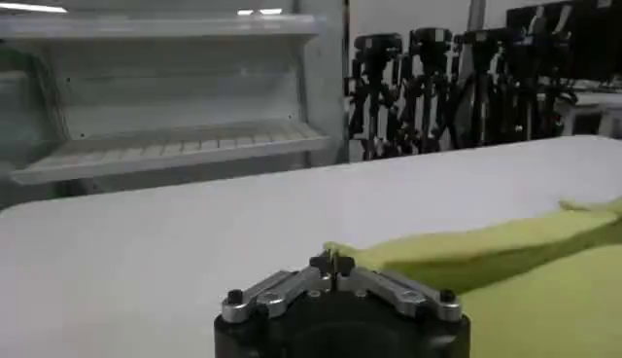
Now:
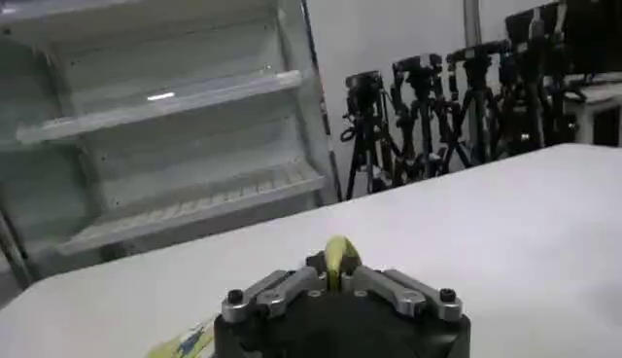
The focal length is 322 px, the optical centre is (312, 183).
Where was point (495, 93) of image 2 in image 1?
[494, 81]
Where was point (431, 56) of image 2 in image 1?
[446, 32]
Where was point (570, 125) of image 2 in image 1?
[557, 123]
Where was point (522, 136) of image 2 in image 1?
[516, 127]
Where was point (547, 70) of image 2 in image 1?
[541, 68]
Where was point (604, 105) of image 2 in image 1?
[587, 110]
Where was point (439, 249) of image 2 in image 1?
[516, 215]
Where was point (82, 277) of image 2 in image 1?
[75, 207]
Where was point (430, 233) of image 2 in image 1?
[495, 200]
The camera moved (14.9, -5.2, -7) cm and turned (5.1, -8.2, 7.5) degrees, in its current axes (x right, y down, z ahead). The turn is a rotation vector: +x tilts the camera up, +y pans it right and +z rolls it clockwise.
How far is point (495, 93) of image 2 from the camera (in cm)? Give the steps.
Same point in image 1: (494, 81)
Lens distortion: small
Without the rotation = (494, 81) rotated by (-5.1, 8.2, -7.5) degrees = (539, 77)
Disparity in x = 539 - 495 = 44 px
Pixels from centre = 539 - 312 = 227 px
Depth = (focal length * move right - pixels from centre * move ahead) / disparity = (322 * 14.9 - 227 * (-7)) / 44 = (4797.8 - (-1589)) / 44 = 6386.8 / 44 = 145.2 cm
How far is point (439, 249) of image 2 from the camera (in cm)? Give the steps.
Same point in image 1: (516, 215)
Lens distortion: small
Without the rotation = (516, 215) rotated by (-5.1, 8.2, -7.5) degrees = (595, 216)
Disparity in x = 595 - 439 = 156 px
Pixels from centre = 595 - 312 = 283 px
Depth = (focal length * move right - pixels from centre * move ahead) / disparity = (322 * 14.9 - 283 * (-7)) / 156 = (4797.8 - (-1981)) / 156 = 6778.8 / 156 = 43.5 cm
